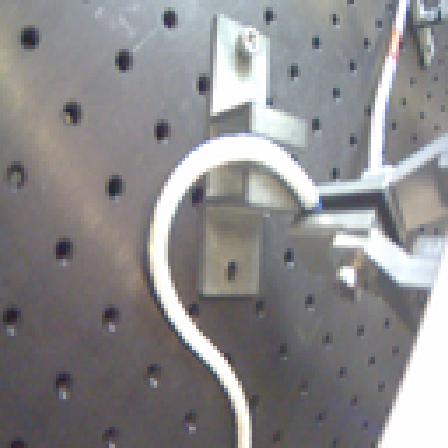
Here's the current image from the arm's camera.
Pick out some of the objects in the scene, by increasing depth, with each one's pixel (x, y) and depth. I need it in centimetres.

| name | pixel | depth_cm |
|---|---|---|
| white cable | [239, 148] | 12.0 |
| metal screw | [250, 40] | 15.3 |
| silver metal bracket | [239, 89] | 15.3 |
| white cable | [386, 82] | 21.7 |
| silver metal bracket | [421, 33] | 27.1 |

